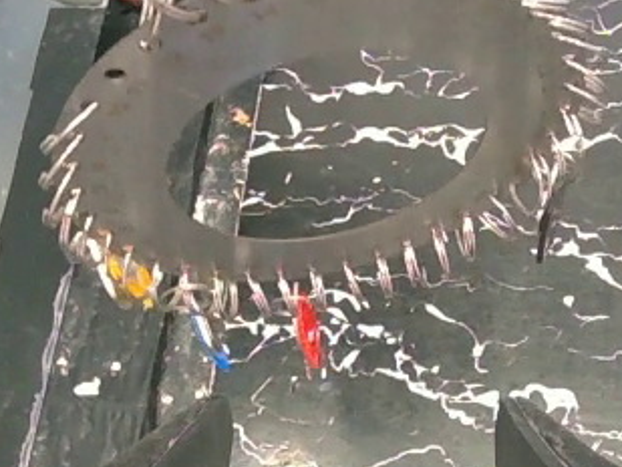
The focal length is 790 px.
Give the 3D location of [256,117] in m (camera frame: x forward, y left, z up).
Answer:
(0.510, 0.033, 0.071)

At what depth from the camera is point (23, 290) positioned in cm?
49.1

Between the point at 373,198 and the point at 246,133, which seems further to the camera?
the point at 246,133

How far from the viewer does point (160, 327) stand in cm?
47.1

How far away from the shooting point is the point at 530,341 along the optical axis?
423 millimetres

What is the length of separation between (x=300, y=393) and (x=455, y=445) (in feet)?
0.295

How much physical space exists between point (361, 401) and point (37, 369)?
0.192m

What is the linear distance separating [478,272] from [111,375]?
0.220 meters

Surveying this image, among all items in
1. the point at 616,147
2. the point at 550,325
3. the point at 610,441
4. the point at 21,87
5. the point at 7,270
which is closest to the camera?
the point at 610,441

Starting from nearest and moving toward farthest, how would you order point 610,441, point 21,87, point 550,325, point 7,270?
point 610,441, point 550,325, point 7,270, point 21,87

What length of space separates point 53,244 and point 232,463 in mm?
181

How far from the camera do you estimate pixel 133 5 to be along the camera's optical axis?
555 mm

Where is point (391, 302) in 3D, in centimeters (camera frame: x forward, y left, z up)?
(44.6, -4.6, -4.0)

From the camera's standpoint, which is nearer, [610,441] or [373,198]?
[610,441]

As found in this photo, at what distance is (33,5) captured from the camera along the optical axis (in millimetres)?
577

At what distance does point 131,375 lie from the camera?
0.460 m

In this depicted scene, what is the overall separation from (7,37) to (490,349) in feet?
1.283

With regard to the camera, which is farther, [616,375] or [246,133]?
[246,133]

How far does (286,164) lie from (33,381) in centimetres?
19.7

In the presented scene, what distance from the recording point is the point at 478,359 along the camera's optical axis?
424 millimetres

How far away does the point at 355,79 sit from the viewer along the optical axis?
507 mm

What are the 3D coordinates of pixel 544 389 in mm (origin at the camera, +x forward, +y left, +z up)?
(411, -126, -84)

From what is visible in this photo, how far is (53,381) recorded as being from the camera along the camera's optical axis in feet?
1.528
